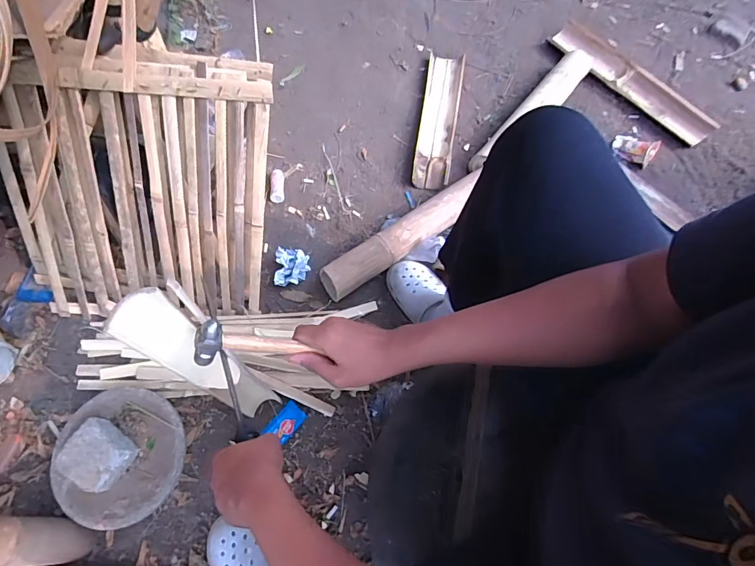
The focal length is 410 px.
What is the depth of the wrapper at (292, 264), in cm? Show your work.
Edge pixels: (286, 248), (286, 287)
Physical span ≈ 9.3 cm
Apparent span = 287 - 248 = 39 px
Depth = focal length · physical span / apparent span = 410 · 9.3 / 39 = 97.8 cm
